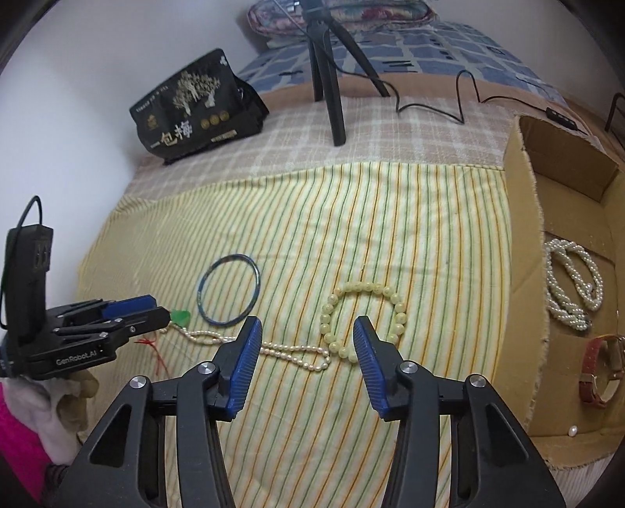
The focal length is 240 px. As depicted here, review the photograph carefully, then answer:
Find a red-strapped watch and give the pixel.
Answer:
(598, 371)

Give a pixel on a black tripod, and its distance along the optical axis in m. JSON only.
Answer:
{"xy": [332, 78], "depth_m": 0.217}

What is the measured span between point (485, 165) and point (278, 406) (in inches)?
11.12

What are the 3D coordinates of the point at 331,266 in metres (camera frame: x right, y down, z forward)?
(0.019, 0.005, 0.187)

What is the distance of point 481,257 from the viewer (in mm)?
148

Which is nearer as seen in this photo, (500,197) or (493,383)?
(493,383)

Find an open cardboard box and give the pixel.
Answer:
[524,188]

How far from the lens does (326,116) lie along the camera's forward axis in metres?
0.292

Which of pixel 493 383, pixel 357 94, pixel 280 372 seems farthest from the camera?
pixel 357 94

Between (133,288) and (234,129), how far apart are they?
27.2cm

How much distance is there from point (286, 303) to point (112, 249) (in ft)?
1.181

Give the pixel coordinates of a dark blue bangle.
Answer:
[229, 290]

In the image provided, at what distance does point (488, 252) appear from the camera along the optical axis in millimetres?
148

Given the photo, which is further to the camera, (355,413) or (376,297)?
(376,297)

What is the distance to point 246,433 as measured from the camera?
14.5cm

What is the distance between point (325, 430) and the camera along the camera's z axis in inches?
5.22

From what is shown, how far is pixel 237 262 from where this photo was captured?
0.722ft

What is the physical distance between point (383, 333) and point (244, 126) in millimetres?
332

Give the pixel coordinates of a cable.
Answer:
(458,97)

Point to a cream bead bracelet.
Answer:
(363, 313)

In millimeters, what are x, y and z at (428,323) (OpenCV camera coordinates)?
(82, 43, 144)

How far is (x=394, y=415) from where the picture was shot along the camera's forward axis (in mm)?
62

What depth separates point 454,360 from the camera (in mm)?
127
